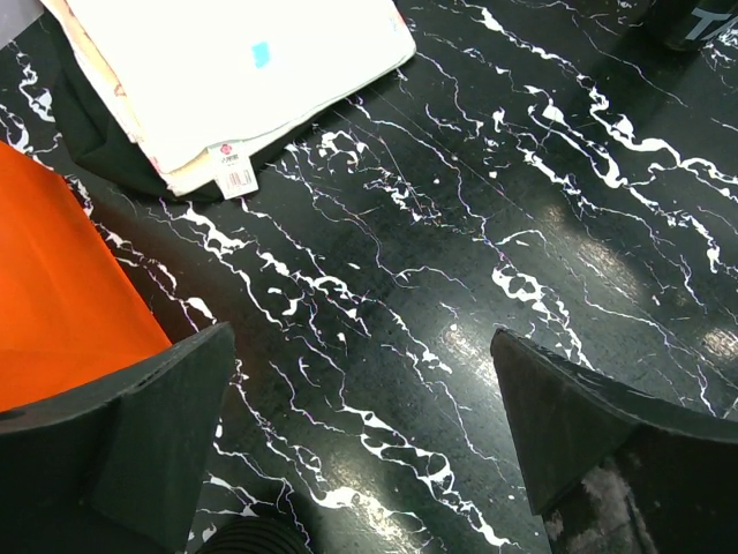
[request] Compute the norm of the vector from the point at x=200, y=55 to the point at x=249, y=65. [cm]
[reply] 4.3 centimetres.
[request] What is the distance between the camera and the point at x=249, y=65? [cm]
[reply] 38.8 centimetres.
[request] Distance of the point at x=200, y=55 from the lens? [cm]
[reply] 38.6 centimetres.
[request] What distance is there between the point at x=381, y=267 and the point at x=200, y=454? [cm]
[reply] 26.7 centimetres.
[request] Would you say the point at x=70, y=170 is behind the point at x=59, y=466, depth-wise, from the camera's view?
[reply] Yes.
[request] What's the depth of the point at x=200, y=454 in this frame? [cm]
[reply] 12.1 centimetres.
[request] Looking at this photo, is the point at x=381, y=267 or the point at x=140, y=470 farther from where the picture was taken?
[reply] The point at x=381, y=267.
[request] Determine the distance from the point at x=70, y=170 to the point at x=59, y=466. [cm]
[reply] 43.2 centimetres.
